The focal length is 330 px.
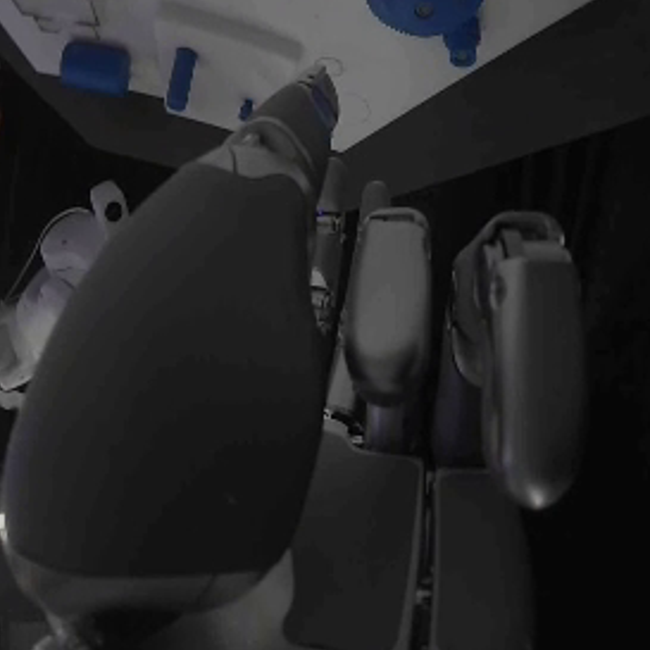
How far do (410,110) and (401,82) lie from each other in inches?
1.37

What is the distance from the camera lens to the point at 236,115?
27.9cm

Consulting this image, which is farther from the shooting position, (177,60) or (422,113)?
(422,113)

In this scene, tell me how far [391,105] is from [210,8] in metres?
0.164

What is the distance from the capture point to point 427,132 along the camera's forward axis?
27.2cm

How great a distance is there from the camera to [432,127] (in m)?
0.262

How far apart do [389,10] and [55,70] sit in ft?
1.122

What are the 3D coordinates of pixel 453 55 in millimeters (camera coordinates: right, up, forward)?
(79, 113, 148)

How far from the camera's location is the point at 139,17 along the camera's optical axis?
15.7 centimetres

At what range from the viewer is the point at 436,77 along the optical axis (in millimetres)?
200

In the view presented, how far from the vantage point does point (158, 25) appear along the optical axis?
152mm

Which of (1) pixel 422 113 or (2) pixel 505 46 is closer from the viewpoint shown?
(2) pixel 505 46

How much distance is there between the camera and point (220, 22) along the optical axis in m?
0.163

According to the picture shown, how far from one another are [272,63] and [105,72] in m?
0.146

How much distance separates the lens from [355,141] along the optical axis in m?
0.322

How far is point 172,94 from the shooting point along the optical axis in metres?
0.178

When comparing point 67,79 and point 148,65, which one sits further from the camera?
point 148,65

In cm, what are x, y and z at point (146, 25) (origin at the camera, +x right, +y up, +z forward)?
(-12.7, 17.5, 16.5)

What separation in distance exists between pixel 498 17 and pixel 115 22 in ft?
0.876

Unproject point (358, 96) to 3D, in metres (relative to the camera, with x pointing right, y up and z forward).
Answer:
(0.034, 0.153, 0.247)

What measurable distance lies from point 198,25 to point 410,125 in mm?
197
